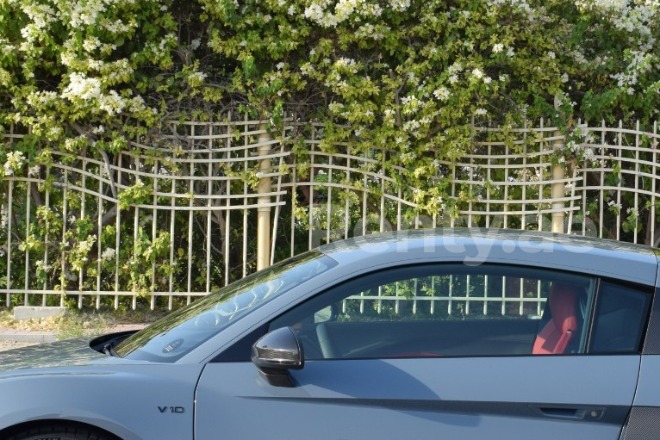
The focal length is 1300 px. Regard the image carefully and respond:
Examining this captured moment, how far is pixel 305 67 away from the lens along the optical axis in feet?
40.1

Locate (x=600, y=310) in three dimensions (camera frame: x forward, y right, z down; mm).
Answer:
(4326, 908, 305)

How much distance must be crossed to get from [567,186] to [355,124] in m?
2.12

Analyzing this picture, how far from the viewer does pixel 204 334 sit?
4537 mm

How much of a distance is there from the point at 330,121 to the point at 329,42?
0.74 metres

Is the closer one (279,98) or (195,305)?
(195,305)

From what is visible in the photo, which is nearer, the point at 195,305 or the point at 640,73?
the point at 195,305

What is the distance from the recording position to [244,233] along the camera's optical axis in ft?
42.2

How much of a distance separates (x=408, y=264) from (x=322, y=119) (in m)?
8.13

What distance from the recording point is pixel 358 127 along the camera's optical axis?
1238cm

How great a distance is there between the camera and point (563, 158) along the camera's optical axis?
40.4 feet

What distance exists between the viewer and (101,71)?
12.0m

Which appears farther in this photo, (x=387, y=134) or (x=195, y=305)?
(x=387, y=134)

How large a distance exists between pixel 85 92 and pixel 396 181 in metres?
2.93

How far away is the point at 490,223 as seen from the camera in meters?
12.8

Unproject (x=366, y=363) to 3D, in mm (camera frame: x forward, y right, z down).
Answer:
(4295, 121, 473)

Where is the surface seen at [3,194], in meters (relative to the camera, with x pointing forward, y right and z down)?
(12.89, -3.13, -0.25)

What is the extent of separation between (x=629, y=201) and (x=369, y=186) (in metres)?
2.61

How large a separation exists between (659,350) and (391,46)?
27.4 feet

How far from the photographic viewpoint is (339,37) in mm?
12305

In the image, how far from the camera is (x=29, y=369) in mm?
4542
